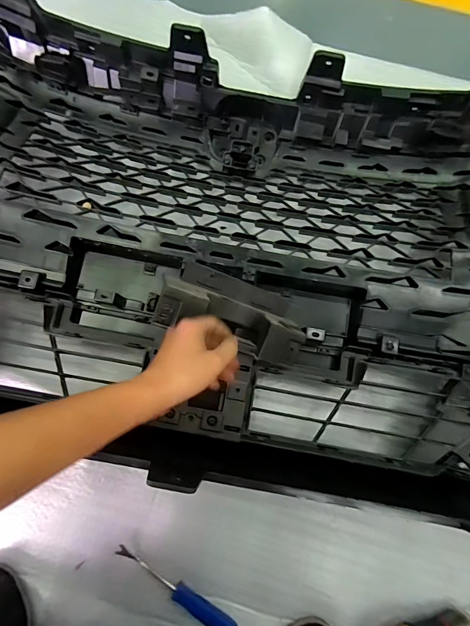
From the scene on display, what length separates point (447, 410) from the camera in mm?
508

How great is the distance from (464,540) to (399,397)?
0.22m

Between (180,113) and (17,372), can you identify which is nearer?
(17,372)

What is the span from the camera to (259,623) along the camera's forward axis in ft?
1.68

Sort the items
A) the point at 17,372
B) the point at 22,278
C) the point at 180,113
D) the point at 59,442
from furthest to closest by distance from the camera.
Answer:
the point at 180,113 → the point at 17,372 → the point at 22,278 → the point at 59,442

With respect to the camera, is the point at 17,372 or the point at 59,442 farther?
the point at 17,372

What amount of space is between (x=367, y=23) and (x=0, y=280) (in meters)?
1.06

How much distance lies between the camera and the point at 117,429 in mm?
341

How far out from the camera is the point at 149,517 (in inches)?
20.55

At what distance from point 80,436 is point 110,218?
347mm

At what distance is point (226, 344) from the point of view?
40.5 cm

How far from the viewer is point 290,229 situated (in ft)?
1.86

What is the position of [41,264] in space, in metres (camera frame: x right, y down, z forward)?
(-0.284, -0.072, 0.520)

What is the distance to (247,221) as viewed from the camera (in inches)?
22.49

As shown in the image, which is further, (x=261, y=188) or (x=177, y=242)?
(x=261, y=188)

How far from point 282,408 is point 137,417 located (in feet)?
0.93

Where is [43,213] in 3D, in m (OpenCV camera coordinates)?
(-0.286, -0.149, 0.531)

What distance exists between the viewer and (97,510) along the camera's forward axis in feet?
1.70

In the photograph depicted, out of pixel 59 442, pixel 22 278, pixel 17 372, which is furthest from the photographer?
pixel 17 372

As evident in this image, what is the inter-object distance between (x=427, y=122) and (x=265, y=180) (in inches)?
11.16

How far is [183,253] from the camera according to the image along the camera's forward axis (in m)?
0.55

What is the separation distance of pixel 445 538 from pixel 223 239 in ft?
1.81

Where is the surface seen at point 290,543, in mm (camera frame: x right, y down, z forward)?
(83, 350, 542)
